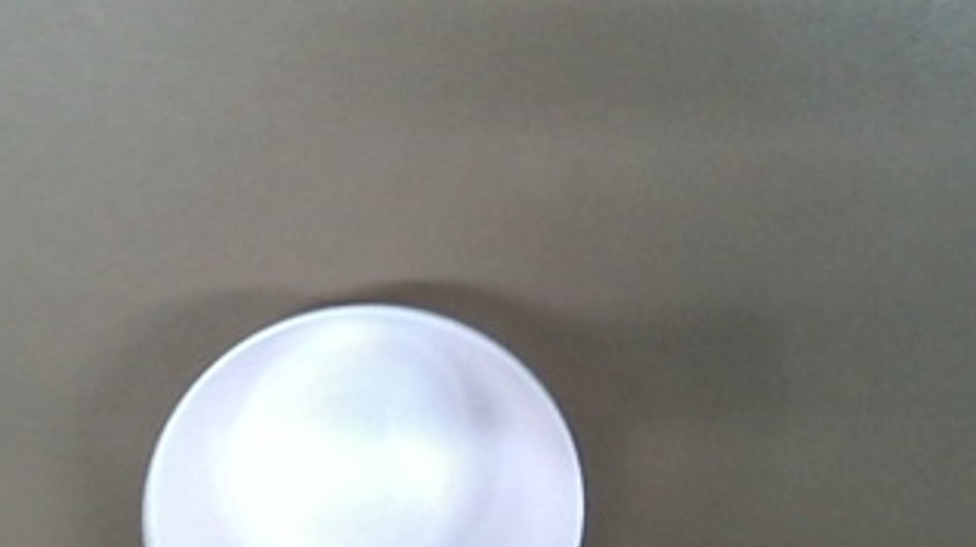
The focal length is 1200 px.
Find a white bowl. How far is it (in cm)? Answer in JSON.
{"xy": [366, 480], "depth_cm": 36.2}
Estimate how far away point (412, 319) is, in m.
0.342
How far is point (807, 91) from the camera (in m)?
0.341
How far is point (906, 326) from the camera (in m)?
0.358
